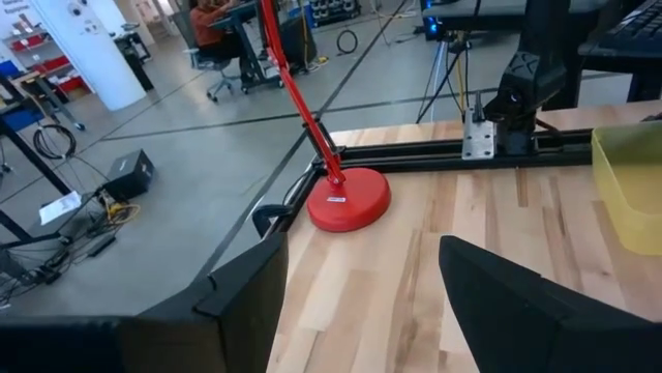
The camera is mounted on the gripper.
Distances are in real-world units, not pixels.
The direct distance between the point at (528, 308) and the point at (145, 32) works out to 700 centimeters.
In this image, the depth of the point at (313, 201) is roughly 59 centimeters.
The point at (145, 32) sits 565 centimeters from the camera.
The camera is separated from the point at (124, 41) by 529 centimeters.
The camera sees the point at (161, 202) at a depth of 267 centimeters.
